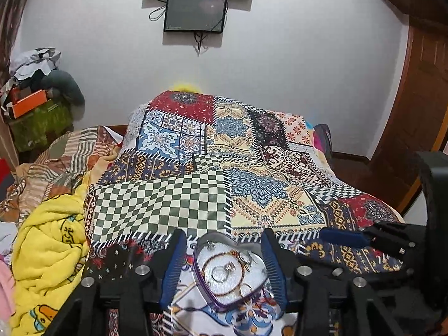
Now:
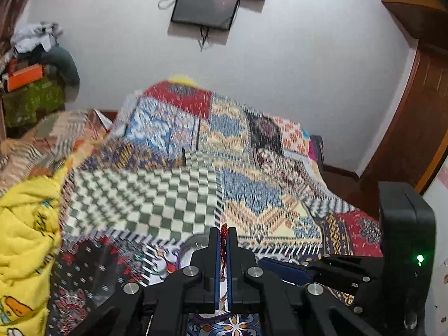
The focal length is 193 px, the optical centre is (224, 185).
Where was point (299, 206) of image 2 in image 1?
[303, 196]
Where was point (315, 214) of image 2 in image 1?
[319, 201]
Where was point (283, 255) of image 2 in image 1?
[290, 241]
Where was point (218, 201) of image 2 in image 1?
[227, 198]
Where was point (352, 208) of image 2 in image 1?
[358, 192]
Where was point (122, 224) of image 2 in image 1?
[144, 227]
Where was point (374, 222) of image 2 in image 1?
[380, 204]
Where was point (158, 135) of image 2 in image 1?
[168, 144]
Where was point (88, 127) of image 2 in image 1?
[99, 143]
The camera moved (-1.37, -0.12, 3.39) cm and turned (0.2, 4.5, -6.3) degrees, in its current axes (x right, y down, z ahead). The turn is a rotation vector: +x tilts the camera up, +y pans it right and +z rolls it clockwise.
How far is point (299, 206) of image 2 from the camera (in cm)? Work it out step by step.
Same point in image 1: (303, 196)
Lens distortion: too large to triangulate
Estimated depth ≈ 33.9 cm
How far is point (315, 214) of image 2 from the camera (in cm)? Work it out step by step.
Same point in image 1: (319, 201)
Lens distortion: too large to triangulate
Estimated depth ≈ 33.4 cm
